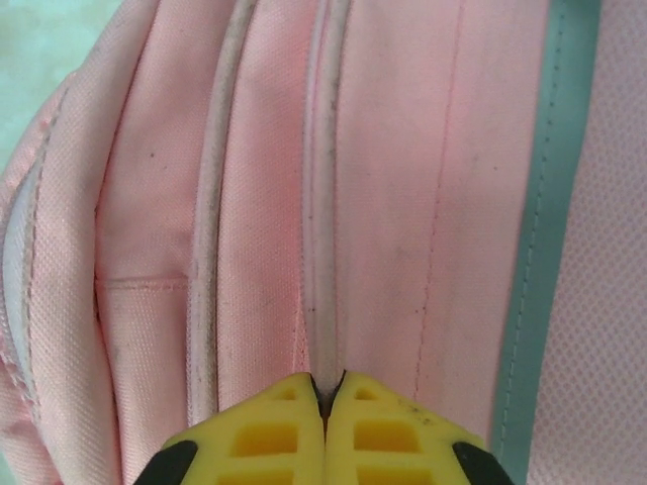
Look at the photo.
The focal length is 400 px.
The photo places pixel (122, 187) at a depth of 11 centimetres.
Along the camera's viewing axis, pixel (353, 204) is 11 centimetres out.
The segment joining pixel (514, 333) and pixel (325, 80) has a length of 8 centimetres.
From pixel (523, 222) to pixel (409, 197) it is 3 centimetres.
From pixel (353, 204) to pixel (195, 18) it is 7 centimetres.
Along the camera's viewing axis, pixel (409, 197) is 11 centimetres out.
